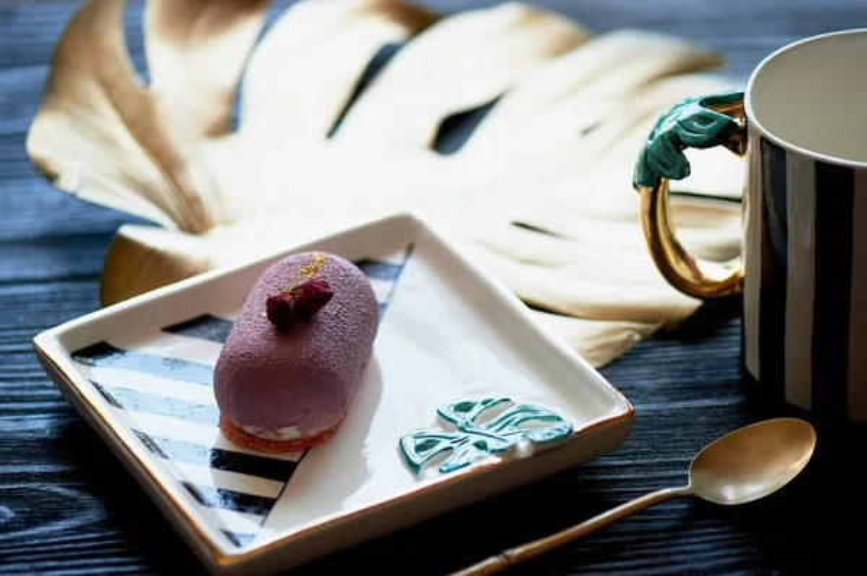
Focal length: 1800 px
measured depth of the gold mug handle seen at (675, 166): 0.621 meters
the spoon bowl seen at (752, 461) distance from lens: 0.597 meters
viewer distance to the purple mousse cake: 0.592 meters
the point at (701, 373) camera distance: 0.655 meters
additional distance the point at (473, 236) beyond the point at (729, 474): 0.149 meters
